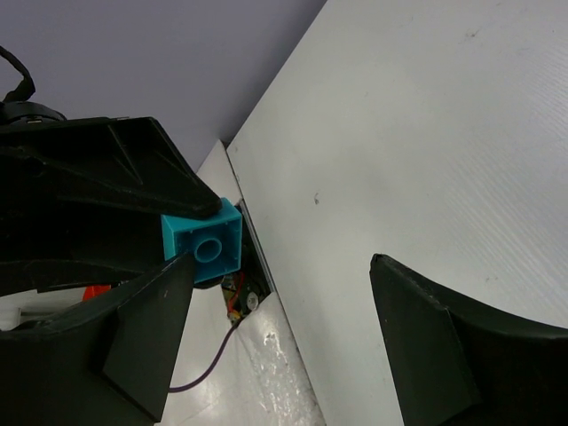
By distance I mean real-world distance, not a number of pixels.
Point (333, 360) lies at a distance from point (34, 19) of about 64.8 cm.
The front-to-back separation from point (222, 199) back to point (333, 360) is 27.3 cm.
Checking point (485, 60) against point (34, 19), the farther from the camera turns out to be point (34, 19).
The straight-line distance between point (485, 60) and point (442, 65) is 4.7 cm.
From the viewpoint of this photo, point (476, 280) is 32.9 cm away.
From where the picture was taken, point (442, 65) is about 39.9 cm away.
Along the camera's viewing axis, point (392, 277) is 11.7 cm out.
